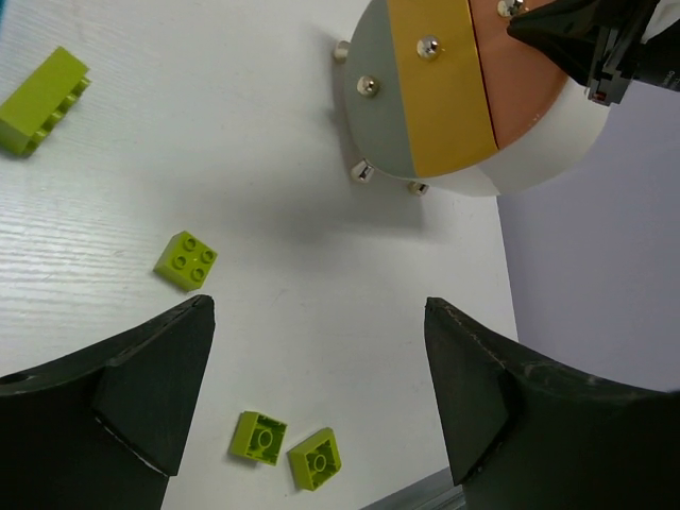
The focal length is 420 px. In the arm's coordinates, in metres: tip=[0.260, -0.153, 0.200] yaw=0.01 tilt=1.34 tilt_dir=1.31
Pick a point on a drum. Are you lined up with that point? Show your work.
Drum: at (457, 96)
Going straight down, the gripper lands at: (111, 348)
Offset right in the image ~ 0.196 m
Offset up in the image ~ 0.229 m
Image right, in the arm's axes = (cos(yaw), sin(yaw)) = (cos(0.01), sin(0.01)) = (1.000, 0.010)
Image up, in the arm's axes = (-sin(yaw), cos(yaw)) = (-0.010, 1.000)
Move = offset right * image right + offset up * image up = 0.196 * (1.000, 0.010) + 0.229 * (-0.010, 1.000) = (0.194, 0.231) m
Goal = tip + move = (0.260, -0.153) + (0.194, 0.231) = (0.454, 0.078) m
Distance to move = sqrt(0.194**2 + 0.231**2) = 0.302 m
Lined up (within 0.02 m)? 0.302 >= 0.02, so no
